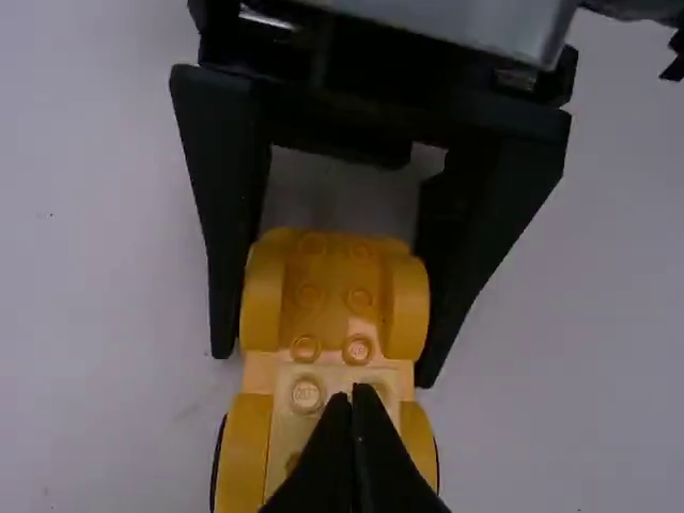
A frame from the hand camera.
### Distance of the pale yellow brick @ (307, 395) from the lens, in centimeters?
approx. 10.7 centimeters

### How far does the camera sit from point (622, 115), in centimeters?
approx. 21.7 centimeters

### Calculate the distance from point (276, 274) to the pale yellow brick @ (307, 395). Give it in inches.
approx. 1.3 inches

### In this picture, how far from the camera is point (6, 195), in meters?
approx. 0.150 meters

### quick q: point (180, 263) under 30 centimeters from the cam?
yes

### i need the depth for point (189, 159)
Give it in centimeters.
approx. 10.1 centimeters

